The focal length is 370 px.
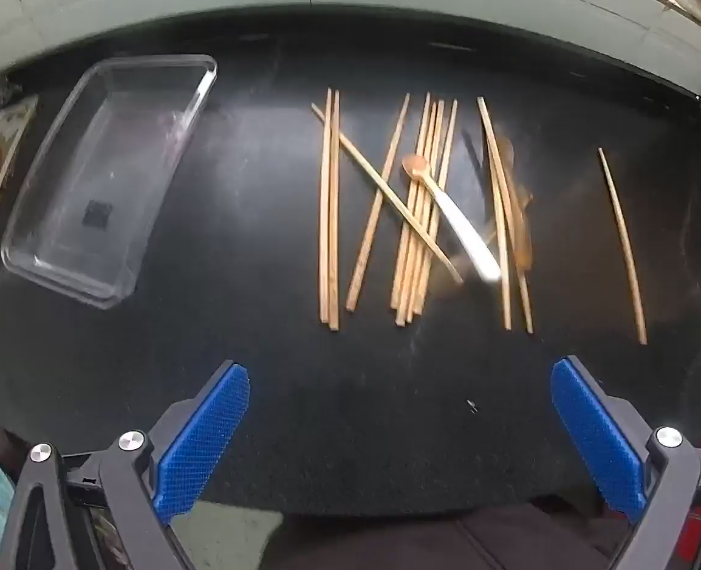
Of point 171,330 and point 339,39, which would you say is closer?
point 171,330

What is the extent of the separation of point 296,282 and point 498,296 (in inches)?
6.78

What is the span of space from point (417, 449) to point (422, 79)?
14.76 inches

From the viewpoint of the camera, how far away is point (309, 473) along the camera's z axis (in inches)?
10.45

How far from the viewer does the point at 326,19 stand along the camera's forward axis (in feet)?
1.19

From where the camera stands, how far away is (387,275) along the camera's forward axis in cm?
30.8

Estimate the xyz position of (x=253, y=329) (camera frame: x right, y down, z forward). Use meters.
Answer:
(-0.079, 0.036, 0.294)

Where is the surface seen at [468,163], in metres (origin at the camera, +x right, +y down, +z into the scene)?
(0.115, -0.119, 0.340)

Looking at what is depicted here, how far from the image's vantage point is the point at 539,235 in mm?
323

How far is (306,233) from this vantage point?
317mm

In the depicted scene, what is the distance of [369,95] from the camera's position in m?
0.36

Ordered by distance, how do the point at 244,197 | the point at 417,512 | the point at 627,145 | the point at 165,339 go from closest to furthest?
the point at 417,512, the point at 165,339, the point at 244,197, the point at 627,145

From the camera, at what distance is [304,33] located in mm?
381

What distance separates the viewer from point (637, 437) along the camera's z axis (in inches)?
2.43

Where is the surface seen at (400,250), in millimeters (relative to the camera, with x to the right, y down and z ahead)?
(42, -29, 312)

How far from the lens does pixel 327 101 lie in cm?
35.5

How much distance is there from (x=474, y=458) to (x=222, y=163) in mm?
347

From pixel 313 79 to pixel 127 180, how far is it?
0.747 feet

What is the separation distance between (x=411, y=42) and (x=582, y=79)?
0.25m

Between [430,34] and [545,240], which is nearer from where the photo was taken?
[545,240]

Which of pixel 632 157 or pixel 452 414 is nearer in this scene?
pixel 452 414

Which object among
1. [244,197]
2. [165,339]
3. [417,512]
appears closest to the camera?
[417,512]

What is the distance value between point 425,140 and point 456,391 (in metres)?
0.24
